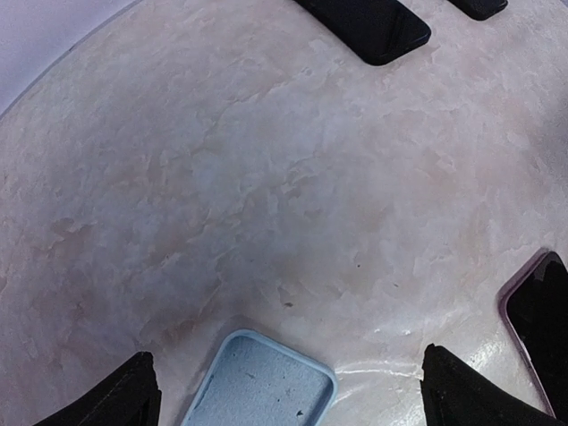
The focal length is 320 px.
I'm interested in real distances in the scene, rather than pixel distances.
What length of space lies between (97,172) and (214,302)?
0.477 feet

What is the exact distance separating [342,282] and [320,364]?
54 millimetres

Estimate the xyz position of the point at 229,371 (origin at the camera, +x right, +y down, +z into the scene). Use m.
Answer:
(-0.035, 0.102, 0.183)

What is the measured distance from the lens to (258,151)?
0.719 ft

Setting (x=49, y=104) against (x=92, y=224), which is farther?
(x=49, y=104)

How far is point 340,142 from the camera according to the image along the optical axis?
216 mm

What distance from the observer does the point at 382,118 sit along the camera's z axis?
0.219m

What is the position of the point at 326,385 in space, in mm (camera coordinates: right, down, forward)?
(26, 108, 177)

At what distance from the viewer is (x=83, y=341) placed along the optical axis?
194 millimetres

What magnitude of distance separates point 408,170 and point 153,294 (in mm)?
196

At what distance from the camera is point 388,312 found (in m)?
0.185

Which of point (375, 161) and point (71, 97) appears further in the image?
point (71, 97)

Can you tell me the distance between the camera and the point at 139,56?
0.256m

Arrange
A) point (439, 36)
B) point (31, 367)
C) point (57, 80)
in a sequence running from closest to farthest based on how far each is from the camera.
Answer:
1. point (31, 367)
2. point (439, 36)
3. point (57, 80)

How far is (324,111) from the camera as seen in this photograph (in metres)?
0.223

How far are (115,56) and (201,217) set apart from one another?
0.663 feet

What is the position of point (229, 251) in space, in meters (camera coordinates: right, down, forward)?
(-0.036, 0.025, 0.203)

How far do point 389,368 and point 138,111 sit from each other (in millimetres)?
272

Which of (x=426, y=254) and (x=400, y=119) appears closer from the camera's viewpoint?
(x=426, y=254)

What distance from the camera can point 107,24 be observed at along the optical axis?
278 mm

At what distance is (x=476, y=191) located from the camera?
0.654ft

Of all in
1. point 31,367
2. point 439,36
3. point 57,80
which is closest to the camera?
point 31,367

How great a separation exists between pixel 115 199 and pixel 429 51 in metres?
0.289
